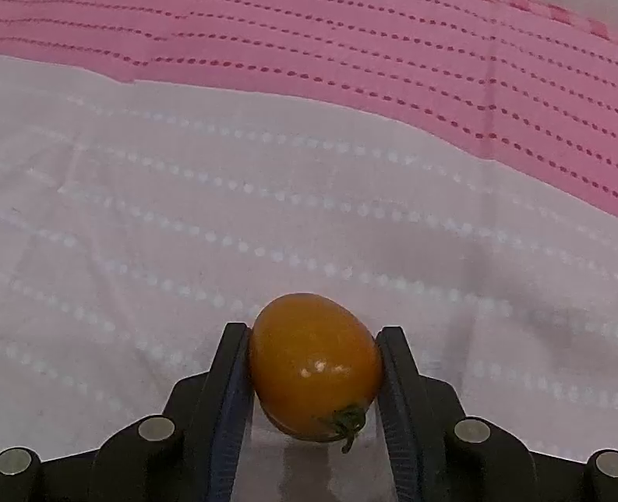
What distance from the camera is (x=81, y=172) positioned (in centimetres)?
15.3

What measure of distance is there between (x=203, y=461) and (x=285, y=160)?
104mm

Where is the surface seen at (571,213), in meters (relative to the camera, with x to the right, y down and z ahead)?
(0.090, -0.011, 0.148)

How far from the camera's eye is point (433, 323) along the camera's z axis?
0.422 ft

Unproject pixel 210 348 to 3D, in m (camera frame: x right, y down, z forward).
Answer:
(-0.026, 0.026, 0.125)

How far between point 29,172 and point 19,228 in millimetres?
25

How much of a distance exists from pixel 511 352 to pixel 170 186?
11.5 centimetres

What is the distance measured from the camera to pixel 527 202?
0.147 metres

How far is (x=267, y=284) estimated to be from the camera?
135 mm

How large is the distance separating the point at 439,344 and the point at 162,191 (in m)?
0.097

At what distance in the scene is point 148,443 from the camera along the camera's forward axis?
73 mm

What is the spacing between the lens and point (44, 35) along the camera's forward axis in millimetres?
196

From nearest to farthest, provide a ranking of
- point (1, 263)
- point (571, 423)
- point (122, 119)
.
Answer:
point (571, 423)
point (1, 263)
point (122, 119)

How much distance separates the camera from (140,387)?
118 mm

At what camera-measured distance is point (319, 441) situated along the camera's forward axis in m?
0.105

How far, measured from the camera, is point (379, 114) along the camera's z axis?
16.5cm

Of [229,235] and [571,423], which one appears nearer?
[571,423]

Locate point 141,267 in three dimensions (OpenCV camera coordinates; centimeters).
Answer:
(-4.9, 0.5, 13.6)

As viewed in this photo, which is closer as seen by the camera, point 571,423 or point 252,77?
point 571,423

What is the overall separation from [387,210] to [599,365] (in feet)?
0.264

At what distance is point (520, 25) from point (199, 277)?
0.659ft

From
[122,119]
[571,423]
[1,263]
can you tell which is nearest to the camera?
[571,423]

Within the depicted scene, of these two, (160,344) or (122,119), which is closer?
(160,344)
